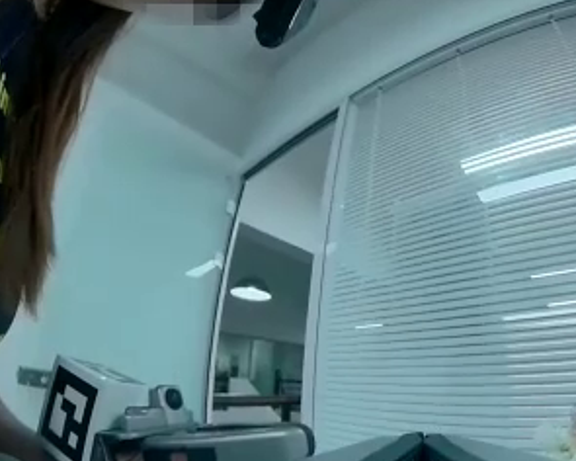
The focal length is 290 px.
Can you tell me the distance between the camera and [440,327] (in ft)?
2.025

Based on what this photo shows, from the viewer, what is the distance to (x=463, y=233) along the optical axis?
67.6 centimetres

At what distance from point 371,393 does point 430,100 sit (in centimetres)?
103.0

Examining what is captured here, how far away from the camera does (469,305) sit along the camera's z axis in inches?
22.93

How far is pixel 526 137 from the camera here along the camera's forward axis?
62.6 centimetres

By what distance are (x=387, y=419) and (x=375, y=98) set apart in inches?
49.19

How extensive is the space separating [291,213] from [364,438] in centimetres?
166.5

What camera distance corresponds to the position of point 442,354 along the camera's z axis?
583mm

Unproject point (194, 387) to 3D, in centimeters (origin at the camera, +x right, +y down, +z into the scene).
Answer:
(-54.2, 78.0, 151.3)

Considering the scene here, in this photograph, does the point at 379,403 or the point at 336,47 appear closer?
the point at 379,403

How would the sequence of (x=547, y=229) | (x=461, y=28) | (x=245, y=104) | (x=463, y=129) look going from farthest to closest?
(x=245, y=104), (x=461, y=28), (x=463, y=129), (x=547, y=229)

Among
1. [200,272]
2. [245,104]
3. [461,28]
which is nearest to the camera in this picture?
[461,28]

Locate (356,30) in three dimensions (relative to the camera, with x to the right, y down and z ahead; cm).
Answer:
(30.9, -123.3, 169.3)

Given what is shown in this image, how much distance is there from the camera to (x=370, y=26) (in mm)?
1588

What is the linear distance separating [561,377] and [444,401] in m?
0.276

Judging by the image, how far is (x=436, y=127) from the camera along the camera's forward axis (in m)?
0.916

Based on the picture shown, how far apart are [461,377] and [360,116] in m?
1.140

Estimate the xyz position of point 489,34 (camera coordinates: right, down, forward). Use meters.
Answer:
(0.648, -0.786, 0.860)

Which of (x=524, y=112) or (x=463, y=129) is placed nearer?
(x=524, y=112)

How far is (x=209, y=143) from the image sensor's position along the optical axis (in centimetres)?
197.7

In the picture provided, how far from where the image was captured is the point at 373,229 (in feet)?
3.029

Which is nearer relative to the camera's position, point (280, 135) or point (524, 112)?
point (524, 112)

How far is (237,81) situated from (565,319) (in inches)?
107.77
